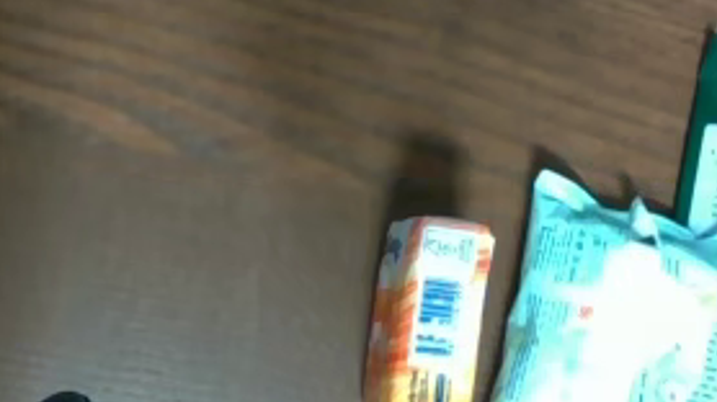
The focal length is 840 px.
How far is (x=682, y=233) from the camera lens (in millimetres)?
323

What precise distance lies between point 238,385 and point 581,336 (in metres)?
0.128

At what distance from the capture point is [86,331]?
31.4 cm

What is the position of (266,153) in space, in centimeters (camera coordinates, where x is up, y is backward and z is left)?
(1.9, -32.4, 3.4)

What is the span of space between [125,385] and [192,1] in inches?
5.69

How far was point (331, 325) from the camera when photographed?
323 mm

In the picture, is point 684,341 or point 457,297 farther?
point 684,341

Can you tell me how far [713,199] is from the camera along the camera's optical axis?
33.3 centimetres

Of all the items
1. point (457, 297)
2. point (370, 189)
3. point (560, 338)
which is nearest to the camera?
point (457, 297)

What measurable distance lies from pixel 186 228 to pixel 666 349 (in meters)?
0.185

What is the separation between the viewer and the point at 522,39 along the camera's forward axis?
33.9 cm

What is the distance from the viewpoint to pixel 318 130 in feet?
1.073

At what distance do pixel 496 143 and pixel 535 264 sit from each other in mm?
53

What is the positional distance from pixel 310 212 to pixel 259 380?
6.5 cm

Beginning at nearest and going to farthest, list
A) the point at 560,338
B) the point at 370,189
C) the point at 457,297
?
the point at 457,297 → the point at 560,338 → the point at 370,189

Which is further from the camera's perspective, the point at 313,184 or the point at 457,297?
the point at 313,184

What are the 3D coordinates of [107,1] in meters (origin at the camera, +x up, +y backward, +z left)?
(0.076, -0.321, 0.094)

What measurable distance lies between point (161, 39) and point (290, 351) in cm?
12.7

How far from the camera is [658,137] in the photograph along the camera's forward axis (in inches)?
13.49

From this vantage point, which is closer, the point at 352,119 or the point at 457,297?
the point at 457,297

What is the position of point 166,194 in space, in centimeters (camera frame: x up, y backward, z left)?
(0.3, -31.9, 7.1)

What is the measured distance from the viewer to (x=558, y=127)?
33.8 centimetres

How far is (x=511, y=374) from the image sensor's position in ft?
1.015
